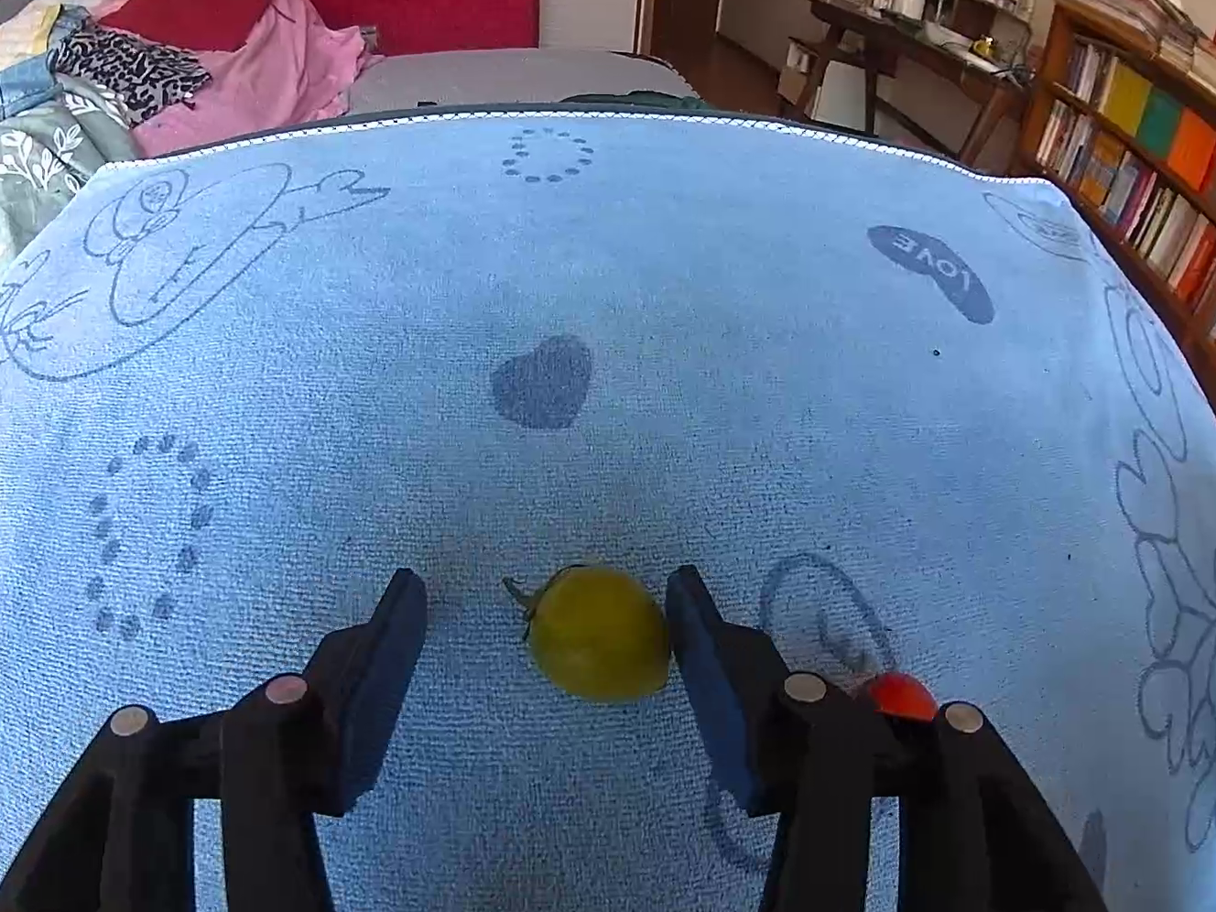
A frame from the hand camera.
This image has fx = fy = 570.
I'd like to know the width of the small yellow-green fruit located at 594,625. Roughly is fine. Spell it out. three centimetres
Which of the blue towel located at 863,382 and the small yellow-green fruit located at 594,625 is the camera farther from? the blue towel
Tell me the distance between the small yellow-green fruit located at 594,625 and the blue towel located at 863,382. Roughly is fine. Spell it out. fourteen centimetres
